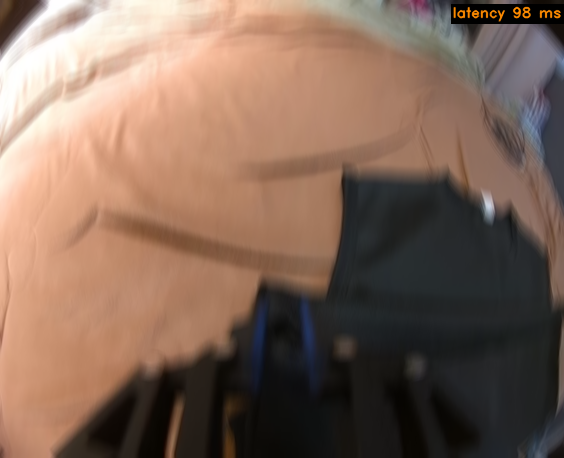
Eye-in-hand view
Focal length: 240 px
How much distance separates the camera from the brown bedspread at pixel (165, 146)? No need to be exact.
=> approx. 18 centimetres
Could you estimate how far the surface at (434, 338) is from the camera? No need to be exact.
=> approx. 12 centimetres
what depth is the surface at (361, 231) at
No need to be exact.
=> approx. 16 centimetres
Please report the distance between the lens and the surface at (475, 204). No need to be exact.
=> approx. 21 centimetres
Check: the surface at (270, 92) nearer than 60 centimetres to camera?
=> yes
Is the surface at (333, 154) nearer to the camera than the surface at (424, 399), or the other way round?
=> the surface at (424, 399)
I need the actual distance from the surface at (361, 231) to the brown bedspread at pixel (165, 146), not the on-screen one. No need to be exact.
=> approx. 18 centimetres
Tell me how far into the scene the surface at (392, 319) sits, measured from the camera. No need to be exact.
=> approx. 12 centimetres
